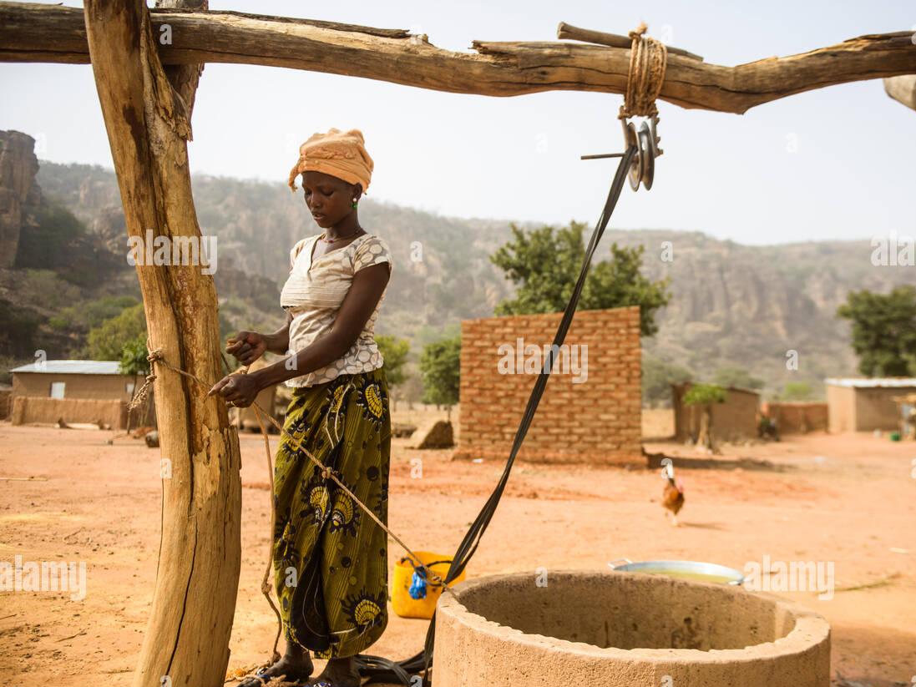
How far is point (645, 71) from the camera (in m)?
2.69
